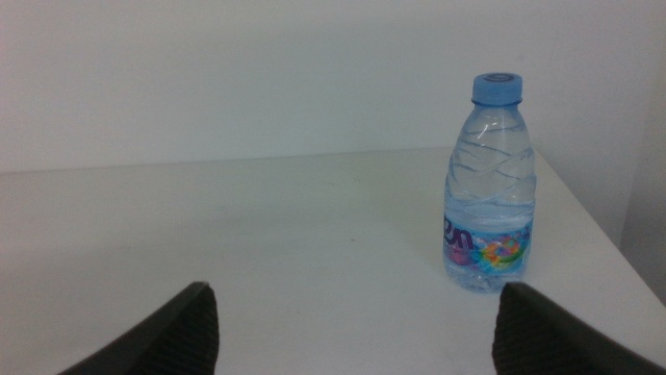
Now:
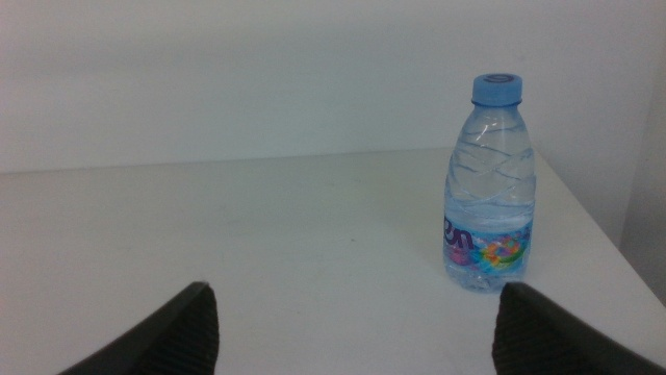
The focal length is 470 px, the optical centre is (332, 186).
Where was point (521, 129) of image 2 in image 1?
[521, 129]
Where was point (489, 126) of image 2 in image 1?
[489, 125]
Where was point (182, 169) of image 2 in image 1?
[182, 168]
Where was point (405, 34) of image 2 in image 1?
[405, 34]
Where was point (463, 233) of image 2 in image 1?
[463, 233]
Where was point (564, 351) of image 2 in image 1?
on the gripper
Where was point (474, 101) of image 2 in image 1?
[474, 100]
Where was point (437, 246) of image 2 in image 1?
[437, 246]
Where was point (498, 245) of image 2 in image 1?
[498, 245]
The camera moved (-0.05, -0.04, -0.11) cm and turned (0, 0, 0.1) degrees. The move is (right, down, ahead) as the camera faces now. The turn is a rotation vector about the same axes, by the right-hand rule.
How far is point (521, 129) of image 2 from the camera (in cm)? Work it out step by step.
Same point in image 1: (521, 129)
Lens distortion: small
Corrected for the turn = (521, 129) rotated by (0, 0, -0.1) degrees = (521, 129)
Shift in x = 521 - 521 = 0 px, too small to triangulate
Depth ≈ 33.3 cm
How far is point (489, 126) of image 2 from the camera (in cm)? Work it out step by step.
Same point in image 1: (489, 125)
Lens distortion: small
Corrected for the turn = (489, 125) rotated by (0, 0, -0.1) degrees = (489, 125)
Shift in y = 125 - 126 = -1 px, too small to triangulate
Depth ≈ 32.8 cm
